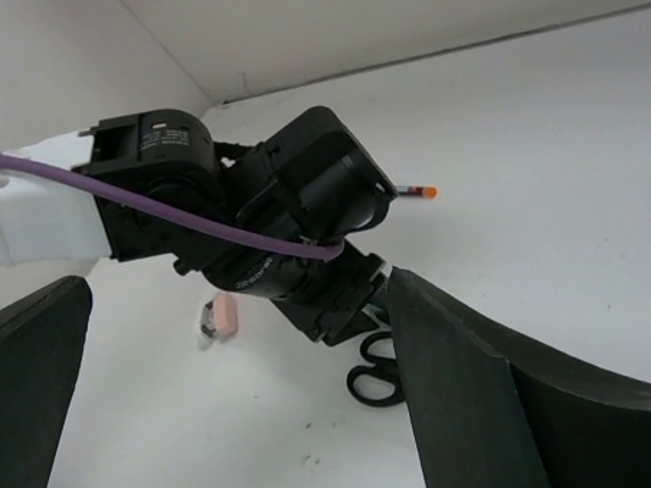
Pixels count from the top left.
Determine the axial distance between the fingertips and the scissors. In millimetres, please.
115mm.

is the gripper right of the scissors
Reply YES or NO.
NO.

